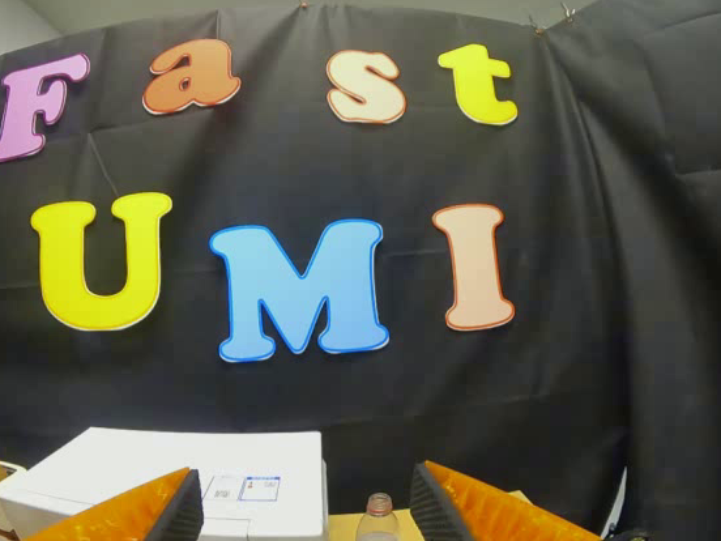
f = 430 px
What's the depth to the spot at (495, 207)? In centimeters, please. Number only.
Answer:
90.9
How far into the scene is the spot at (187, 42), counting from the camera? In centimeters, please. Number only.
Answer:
82.4
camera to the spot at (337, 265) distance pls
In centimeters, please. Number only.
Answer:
83.8
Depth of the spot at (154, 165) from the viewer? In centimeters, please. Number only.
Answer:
78.4
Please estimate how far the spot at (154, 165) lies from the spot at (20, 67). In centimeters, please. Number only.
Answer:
60.2
